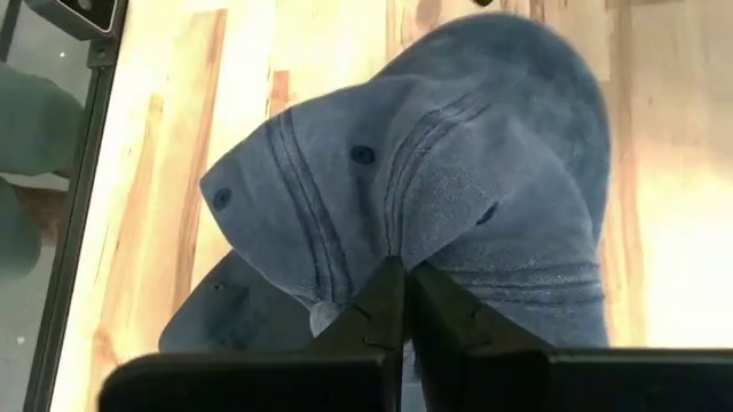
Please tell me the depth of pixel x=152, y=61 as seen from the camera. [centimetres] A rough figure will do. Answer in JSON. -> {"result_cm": 29}
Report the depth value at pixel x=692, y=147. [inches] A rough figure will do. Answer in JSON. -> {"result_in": 8}
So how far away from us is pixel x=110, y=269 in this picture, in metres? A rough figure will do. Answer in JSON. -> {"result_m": 0.26}
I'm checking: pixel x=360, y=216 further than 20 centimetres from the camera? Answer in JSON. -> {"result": false}
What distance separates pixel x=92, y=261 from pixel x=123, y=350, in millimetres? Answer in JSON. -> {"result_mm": 68}
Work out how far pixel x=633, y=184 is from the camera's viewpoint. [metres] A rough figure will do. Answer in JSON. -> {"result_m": 0.21}
